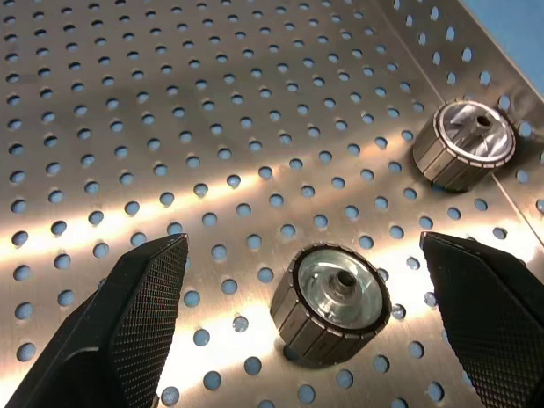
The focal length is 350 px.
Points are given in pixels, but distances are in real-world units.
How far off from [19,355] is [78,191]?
0.079m

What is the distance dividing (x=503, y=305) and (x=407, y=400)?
9.8 centimetres

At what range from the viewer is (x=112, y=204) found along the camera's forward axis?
175 mm

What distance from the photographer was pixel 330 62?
229mm

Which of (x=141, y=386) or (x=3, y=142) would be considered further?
(x=3, y=142)

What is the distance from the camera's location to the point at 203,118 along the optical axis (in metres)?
0.203

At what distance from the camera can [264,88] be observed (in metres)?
0.216

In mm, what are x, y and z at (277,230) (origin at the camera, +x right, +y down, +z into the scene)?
(3, 14, 177)

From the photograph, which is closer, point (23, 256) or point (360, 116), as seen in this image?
point (23, 256)

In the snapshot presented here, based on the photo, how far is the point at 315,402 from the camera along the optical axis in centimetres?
14.3

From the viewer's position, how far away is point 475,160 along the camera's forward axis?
17.1 cm

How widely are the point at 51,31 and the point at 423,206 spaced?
0.859 feet

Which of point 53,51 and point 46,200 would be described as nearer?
point 46,200

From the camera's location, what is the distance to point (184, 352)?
147 millimetres

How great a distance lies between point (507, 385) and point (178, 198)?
152mm

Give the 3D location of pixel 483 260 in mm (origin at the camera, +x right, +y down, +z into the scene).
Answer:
(47, 13, 77)

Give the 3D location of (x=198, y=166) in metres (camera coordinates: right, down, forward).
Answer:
(-0.041, -0.021, 0.189)

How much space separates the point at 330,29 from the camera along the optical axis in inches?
9.52

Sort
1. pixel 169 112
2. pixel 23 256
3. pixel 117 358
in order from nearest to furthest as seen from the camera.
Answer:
pixel 117 358, pixel 23 256, pixel 169 112

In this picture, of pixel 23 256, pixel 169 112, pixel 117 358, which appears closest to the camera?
pixel 117 358

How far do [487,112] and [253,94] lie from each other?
128 mm

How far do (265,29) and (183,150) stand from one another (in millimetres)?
114

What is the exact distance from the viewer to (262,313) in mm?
157
